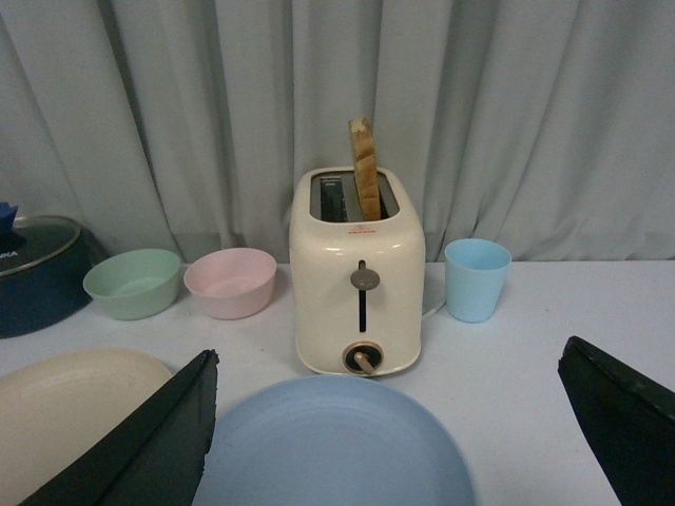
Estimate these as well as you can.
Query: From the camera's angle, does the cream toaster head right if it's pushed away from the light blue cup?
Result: No
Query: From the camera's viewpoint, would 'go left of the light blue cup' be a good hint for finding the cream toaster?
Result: Yes
